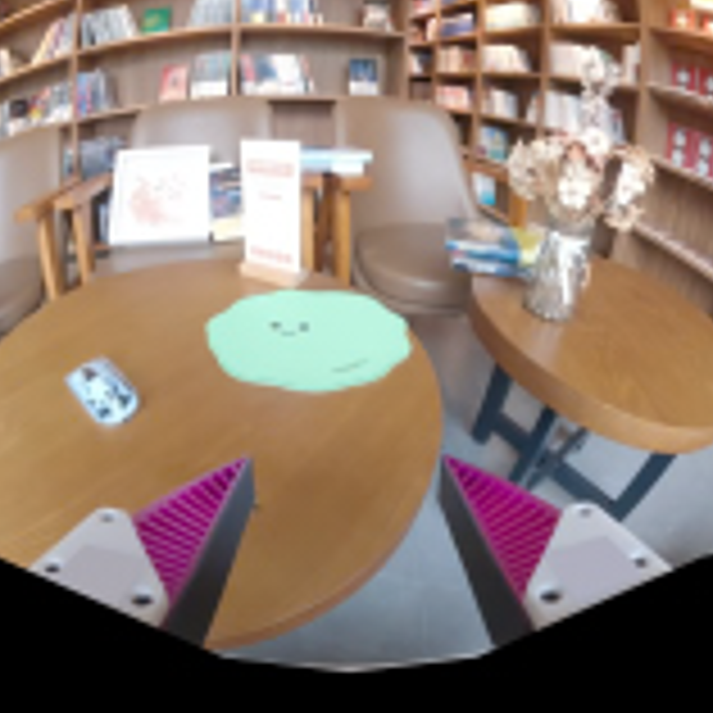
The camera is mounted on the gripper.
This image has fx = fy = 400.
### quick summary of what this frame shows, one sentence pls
A gripper with two magenta-ribbed fingers is over a wooden table in a room lined with bookshelves, with chairs and a second table holding a vase of dried flowers nearby.

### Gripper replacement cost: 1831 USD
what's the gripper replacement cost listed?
1831 USD

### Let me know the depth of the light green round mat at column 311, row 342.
18.7 inches.

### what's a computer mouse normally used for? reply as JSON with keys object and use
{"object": "computer mouse", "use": "moving the pointer and clicking on a computer"}

